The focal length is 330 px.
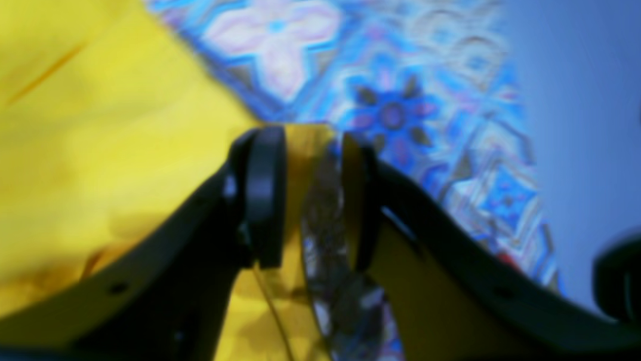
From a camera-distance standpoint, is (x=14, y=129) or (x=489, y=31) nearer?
(x=14, y=129)

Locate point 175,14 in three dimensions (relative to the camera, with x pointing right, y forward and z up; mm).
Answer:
(-87, 189, 99)

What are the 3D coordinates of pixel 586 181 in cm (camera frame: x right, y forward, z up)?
(17.2, 21.7, 0.0)

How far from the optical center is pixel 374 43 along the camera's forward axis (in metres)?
0.204

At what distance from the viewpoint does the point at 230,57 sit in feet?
0.629

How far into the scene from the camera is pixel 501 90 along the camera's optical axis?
212 mm

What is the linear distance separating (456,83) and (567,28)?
0.294ft

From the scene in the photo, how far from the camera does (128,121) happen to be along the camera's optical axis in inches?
6.96

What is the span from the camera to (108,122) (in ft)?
0.568

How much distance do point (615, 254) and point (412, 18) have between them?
20.0 centimetres

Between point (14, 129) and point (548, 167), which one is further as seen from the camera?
point (548, 167)

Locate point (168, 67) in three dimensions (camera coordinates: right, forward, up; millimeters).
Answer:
(-89, 186, 66)

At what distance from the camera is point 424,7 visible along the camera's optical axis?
20.9 centimetres

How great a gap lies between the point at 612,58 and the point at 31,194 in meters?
0.357

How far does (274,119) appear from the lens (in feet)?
0.632

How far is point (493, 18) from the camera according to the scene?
21.5 centimetres

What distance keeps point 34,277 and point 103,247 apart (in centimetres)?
3.6

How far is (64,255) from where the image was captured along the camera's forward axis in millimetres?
154

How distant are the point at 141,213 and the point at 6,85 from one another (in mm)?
113

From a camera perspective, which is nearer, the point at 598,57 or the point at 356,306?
the point at 356,306

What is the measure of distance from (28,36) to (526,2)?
0.308m
